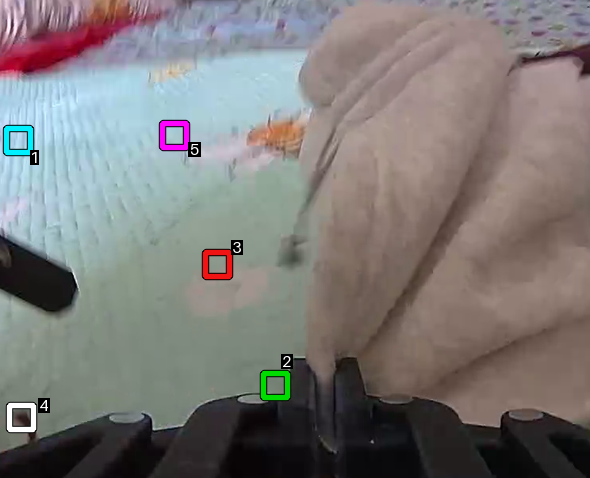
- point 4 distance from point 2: 0.14 m
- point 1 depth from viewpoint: 0.75 m
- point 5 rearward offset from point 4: 0.37 m
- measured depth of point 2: 0.27 m
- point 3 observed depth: 0.38 m
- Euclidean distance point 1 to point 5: 0.28 m
